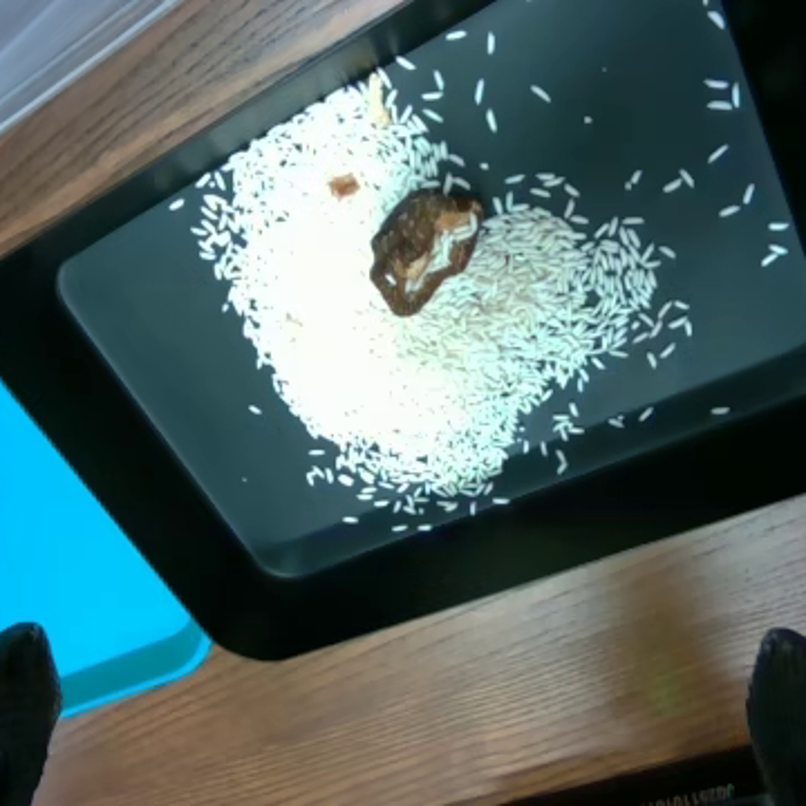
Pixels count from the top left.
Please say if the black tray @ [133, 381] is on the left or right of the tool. Left for the black tray @ [133, 381].
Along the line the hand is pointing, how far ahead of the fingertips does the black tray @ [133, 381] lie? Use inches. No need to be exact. Around 8 in forward.
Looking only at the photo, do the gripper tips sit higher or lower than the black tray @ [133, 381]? In the photo, the gripper tips appear lower than the black tray @ [133, 381].
